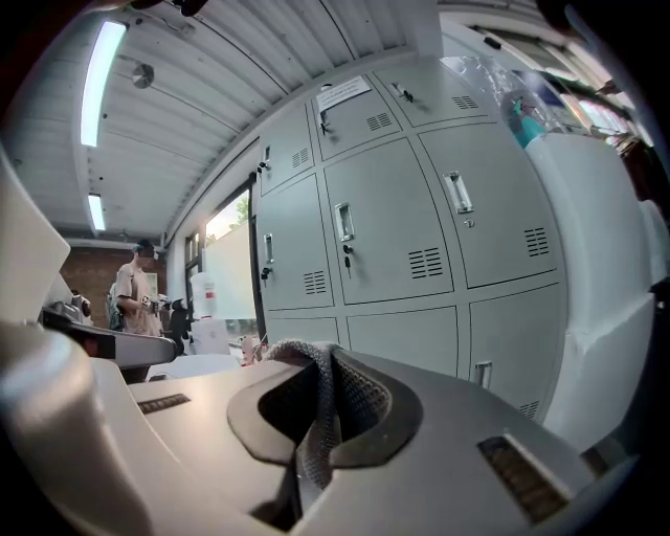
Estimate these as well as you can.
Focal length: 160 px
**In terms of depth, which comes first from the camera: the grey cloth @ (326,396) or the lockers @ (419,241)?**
the grey cloth

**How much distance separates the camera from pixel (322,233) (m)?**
about 0.440 m

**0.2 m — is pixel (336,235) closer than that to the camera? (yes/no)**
no

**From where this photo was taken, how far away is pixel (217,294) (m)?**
about 1.395 m

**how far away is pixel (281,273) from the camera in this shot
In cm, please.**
about 50.3 cm

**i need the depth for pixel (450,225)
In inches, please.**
about 11.8 in

